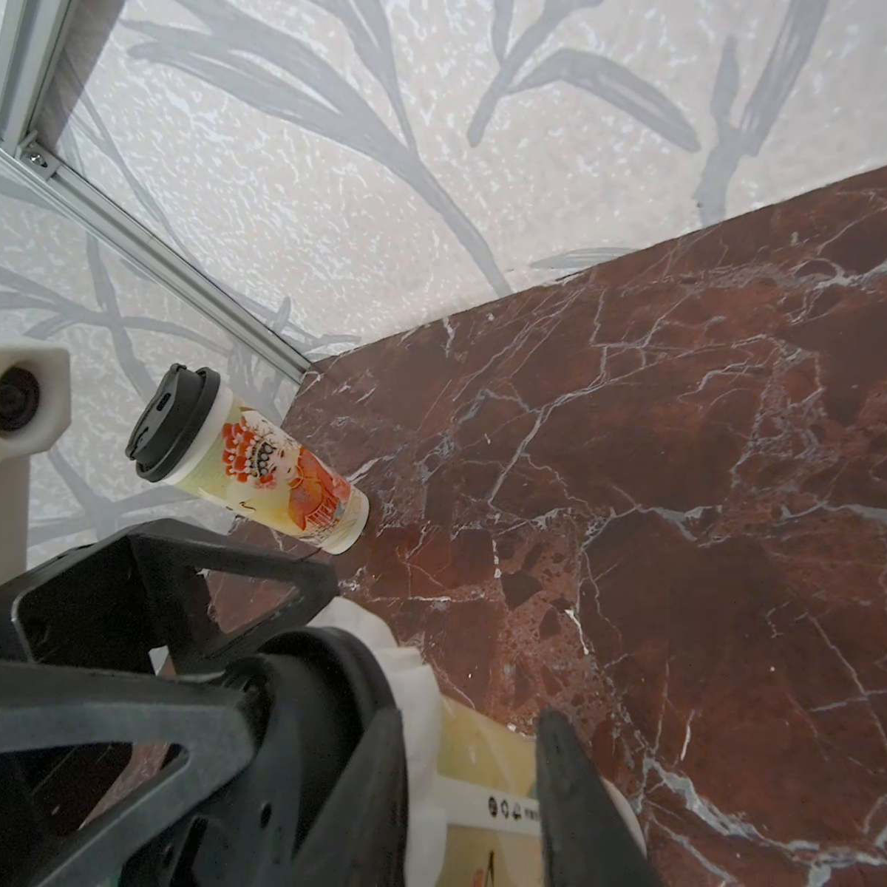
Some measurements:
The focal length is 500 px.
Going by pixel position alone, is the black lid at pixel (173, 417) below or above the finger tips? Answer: Above
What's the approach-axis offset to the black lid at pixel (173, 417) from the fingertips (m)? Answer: 0.252 m
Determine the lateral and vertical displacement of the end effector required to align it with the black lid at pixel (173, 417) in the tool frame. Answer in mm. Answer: Left 204 mm, then down 48 mm
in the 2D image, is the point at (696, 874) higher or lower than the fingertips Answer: Lower
